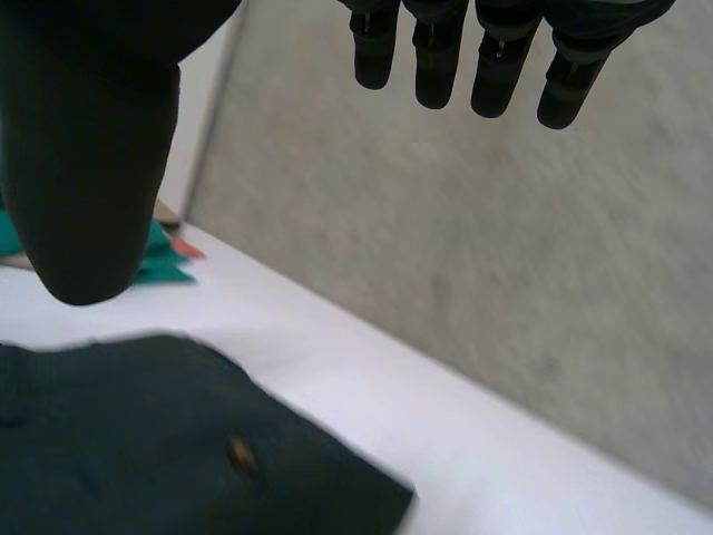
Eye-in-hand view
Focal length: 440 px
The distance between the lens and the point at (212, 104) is 36 inches.
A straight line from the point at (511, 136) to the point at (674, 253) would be 10 inches long.
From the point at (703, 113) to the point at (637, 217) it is 5 inches.
